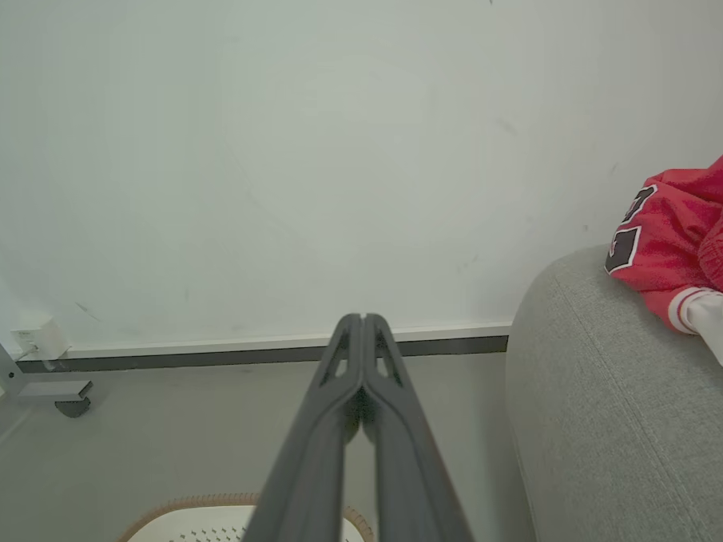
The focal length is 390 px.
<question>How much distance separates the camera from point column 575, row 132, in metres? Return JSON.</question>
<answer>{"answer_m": 0.582}</answer>
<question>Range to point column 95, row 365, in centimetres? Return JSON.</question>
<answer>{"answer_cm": 93.8}</answer>
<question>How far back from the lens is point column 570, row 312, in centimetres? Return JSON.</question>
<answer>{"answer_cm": 35.9}</answer>
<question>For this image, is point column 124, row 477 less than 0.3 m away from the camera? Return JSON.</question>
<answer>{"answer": false}</answer>
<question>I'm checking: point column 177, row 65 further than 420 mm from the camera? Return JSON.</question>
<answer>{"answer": true}</answer>
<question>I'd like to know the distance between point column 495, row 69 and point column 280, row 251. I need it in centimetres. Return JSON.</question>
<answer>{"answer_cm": 45.6}</answer>
